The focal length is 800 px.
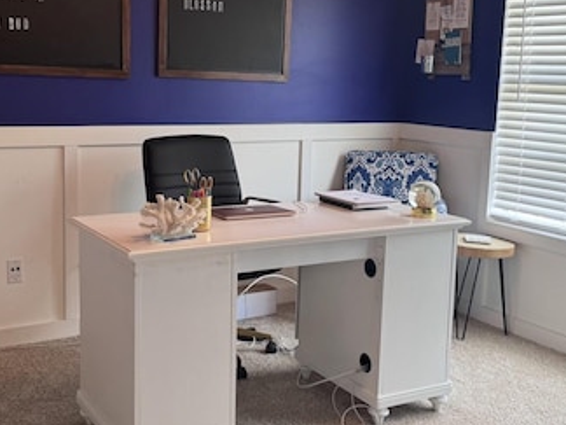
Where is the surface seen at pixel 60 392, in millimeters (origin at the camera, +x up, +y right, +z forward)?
(-737, -915, 3318)

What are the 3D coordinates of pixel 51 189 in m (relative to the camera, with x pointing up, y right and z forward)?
(0.11, -1.11, 3.85)

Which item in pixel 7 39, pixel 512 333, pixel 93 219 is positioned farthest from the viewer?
pixel 512 333

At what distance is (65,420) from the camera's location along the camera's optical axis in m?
3.06

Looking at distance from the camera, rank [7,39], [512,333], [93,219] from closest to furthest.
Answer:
1. [93,219]
2. [7,39]
3. [512,333]

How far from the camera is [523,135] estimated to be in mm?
4176

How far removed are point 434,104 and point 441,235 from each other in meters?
1.73

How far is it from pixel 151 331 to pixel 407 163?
2.45 metres

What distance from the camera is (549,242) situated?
4033 mm

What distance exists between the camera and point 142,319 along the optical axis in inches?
98.7

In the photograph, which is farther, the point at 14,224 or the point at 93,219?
the point at 14,224

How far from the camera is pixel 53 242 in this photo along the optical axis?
3.90 meters

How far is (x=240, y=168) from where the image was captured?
438cm

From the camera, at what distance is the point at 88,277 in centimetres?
285

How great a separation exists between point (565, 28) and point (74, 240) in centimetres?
262

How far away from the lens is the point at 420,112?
4792 millimetres

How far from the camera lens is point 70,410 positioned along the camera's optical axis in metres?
3.16

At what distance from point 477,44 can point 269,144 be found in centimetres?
126

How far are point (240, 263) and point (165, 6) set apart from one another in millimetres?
1804

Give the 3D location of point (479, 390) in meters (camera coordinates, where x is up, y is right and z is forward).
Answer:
(-0.76, 0.84, 3.50)

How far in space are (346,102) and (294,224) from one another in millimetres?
1922

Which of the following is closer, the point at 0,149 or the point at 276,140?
the point at 0,149

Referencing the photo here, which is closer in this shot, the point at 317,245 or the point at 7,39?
the point at 317,245
